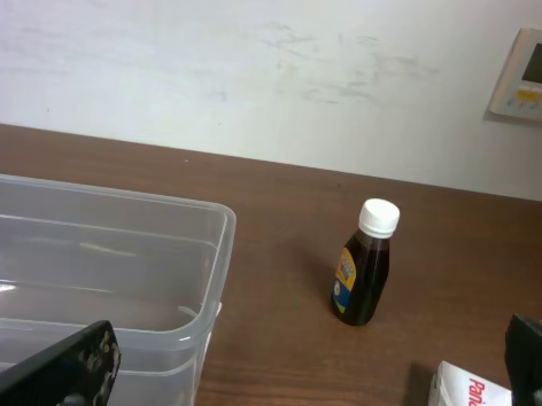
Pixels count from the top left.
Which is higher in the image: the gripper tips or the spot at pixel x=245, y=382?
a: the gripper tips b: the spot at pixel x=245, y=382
a
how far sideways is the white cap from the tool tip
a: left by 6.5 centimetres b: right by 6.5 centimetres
b
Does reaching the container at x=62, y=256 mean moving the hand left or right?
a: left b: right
a
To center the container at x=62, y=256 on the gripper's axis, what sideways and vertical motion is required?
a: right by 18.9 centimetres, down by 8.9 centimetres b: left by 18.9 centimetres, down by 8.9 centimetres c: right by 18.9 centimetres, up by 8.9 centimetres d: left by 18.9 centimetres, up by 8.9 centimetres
b
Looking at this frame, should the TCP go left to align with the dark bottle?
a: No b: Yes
a
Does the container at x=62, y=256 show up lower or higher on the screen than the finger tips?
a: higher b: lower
a
